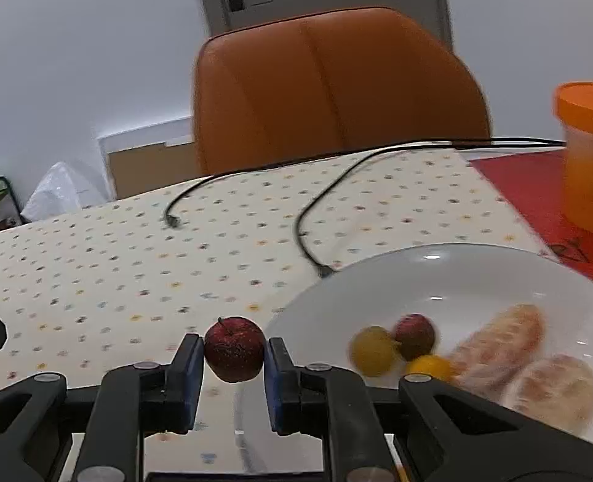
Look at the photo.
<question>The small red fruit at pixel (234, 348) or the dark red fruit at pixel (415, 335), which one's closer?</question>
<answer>The small red fruit, by the look of it.</answer>
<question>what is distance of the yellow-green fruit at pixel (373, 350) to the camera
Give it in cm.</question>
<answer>Its depth is about 23.1 cm.</answer>
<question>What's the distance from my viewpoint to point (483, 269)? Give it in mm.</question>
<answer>Estimated at 263 mm.</answer>
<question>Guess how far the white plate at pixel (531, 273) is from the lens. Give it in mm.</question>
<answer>247 mm, roughly.</answer>
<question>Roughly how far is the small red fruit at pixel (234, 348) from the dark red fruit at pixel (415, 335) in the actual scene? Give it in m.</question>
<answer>They're about 0.128 m apart.</answer>
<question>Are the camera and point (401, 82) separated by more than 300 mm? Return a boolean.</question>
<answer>True</answer>
